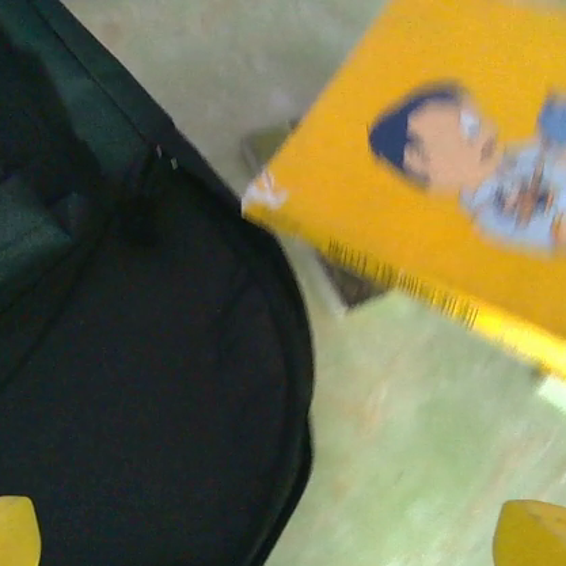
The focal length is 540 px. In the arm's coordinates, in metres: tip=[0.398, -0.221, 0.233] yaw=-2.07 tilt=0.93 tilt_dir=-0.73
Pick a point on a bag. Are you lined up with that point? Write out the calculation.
Bag: pixel (64, 326)
Where the gripper would land, going straight down: (160, 520)
Gap right in the image ≈ -0.055 m
Gap up in the image ≈ 0.093 m
Image right, in the arm's axes = (cos(yaw), sin(yaw)) = (cos(-2.07), sin(-2.07)) = (-0.479, -0.878)
Image up, in the arm's axes = (-sin(yaw), cos(yaw)) = (0.878, -0.479)
Move = gap right · image right + gap up · image up = -0.055 · (-0.479, -0.878) + 0.093 · (0.878, -0.479) = (0.108, 0.004) m
Target = tip + move = (0.398, -0.221) + (0.108, 0.004) = (0.506, -0.217) m
Distance to move = √(0.108² + 0.004²) = 0.108 m
Lined up (within 0.02 m)? 0.108 ≥ 0.02, so no
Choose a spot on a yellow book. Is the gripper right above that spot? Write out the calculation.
Yellow book: pixel (493, 159)
Where the gripper would land, going straight down: (160, 520)
Gap right in the image ≈ 0.101 m
Gap up in the image ≈ 0.128 m
Image right, in the arm's axes = (cos(yaw), sin(yaw)) = (cos(-2.07), sin(-2.07)) = (-0.479, -0.878)
Image up, in the arm's axes = (-sin(yaw), cos(yaw)) = (0.878, -0.479)
Move = gap right · image right + gap up · image up = 0.101 · (-0.479, -0.878) + 0.128 · (0.878, -0.479) = (0.064, -0.150) m
Target = tip + move = (0.398, -0.221) + (0.064, -0.150) = (0.462, -0.371) m
Distance to move = √(0.064² + (-0.150)²) = 0.163 m
Lined up (within 0.02 m)? 0.163 ≥ 0.02, so no
